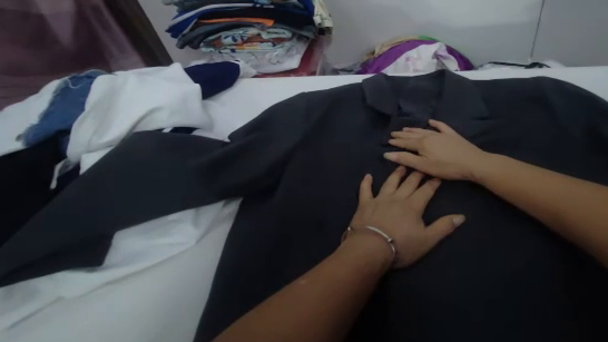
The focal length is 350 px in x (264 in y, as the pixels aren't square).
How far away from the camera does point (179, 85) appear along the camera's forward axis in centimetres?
56.2

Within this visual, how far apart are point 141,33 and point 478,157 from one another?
1851mm

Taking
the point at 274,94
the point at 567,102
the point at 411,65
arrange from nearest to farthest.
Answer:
1. the point at 567,102
2. the point at 274,94
3. the point at 411,65

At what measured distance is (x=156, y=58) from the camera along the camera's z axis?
176.6 centimetres

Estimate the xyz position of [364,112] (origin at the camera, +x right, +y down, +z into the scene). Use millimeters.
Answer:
(100, -124, 566)

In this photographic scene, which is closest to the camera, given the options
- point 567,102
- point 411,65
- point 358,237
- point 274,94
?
point 358,237

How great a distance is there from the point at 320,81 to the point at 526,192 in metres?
0.503

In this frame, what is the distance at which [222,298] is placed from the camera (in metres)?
0.445

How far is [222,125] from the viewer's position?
0.663m

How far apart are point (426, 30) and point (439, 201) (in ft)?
3.476

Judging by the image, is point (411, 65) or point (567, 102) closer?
point (567, 102)

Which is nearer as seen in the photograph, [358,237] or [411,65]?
[358,237]

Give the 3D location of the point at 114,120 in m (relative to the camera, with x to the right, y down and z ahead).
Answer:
(-0.275, -0.099, 0.524)

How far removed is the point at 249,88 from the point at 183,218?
39.8 centimetres

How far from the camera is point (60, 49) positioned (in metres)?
1.442

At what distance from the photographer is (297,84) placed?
0.739 m

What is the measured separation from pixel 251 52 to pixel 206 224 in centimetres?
71.9

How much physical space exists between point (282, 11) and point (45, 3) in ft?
3.612

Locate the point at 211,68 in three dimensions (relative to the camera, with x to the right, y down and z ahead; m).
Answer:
(-0.222, -0.312, 0.785)

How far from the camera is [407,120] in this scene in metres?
0.560

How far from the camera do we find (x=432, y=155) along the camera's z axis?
44.5 centimetres

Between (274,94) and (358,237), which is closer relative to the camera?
(358,237)

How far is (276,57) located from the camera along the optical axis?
38.00 inches
